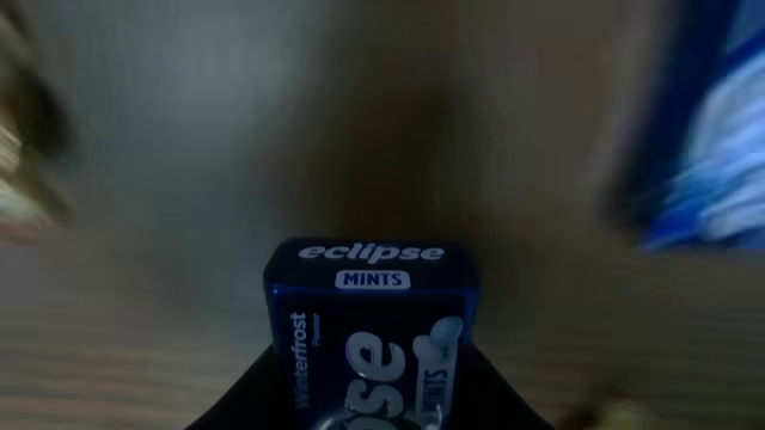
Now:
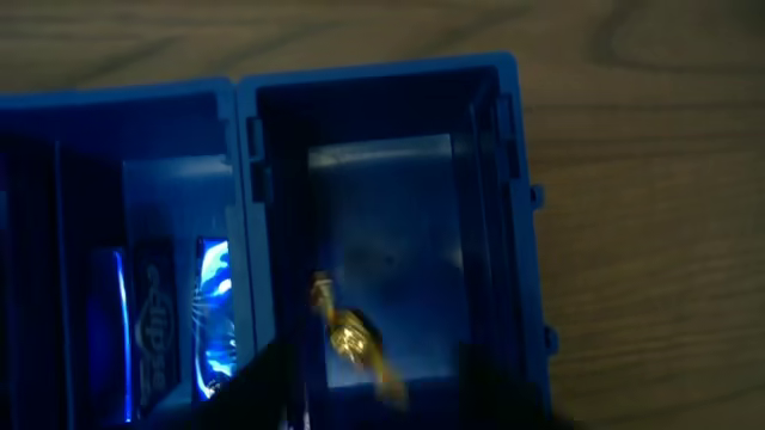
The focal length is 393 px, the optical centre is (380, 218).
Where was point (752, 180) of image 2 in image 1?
out of view
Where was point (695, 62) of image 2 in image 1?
out of view
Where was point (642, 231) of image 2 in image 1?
out of view
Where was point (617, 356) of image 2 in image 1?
out of view
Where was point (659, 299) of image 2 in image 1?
out of view
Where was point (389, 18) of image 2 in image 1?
out of view
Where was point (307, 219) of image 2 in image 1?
out of view
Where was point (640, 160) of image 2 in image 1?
out of view
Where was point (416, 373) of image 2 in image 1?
on the gripper
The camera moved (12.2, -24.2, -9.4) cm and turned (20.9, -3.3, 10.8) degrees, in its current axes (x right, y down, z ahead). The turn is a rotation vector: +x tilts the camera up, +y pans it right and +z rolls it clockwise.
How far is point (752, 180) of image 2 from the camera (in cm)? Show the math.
Match in image 1: out of view, so can't triangulate
Estimated depth ≈ 22.4 cm
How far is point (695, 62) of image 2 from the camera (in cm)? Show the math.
Match in image 1: out of view, so can't triangulate
Estimated depth ≈ 22.7 cm
